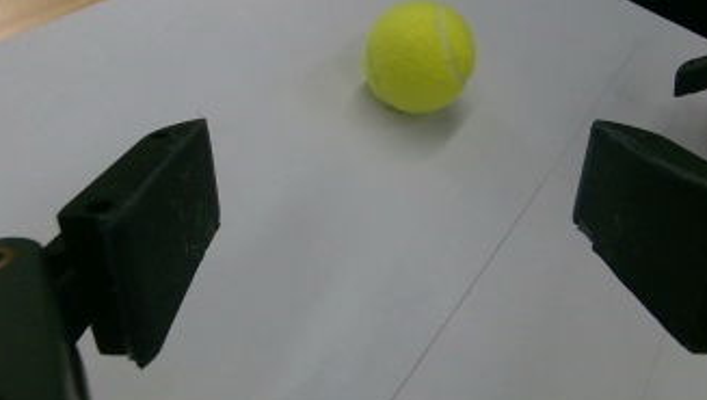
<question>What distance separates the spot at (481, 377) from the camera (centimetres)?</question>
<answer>The camera is 21.0 centimetres from the spot at (481, 377).</answer>
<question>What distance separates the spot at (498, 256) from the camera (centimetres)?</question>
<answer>The camera is 24.9 centimetres from the spot at (498, 256).</answer>
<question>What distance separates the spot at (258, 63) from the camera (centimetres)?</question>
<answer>The camera is 30.6 centimetres from the spot at (258, 63).</answer>
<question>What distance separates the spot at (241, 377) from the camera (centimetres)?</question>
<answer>The camera is 19.6 centimetres from the spot at (241, 377).</answer>
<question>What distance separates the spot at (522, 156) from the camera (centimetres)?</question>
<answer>The camera is 29.6 centimetres from the spot at (522, 156).</answer>
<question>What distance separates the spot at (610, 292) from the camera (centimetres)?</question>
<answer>The camera is 24.8 centimetres from the spot at (610, 292).</answer>
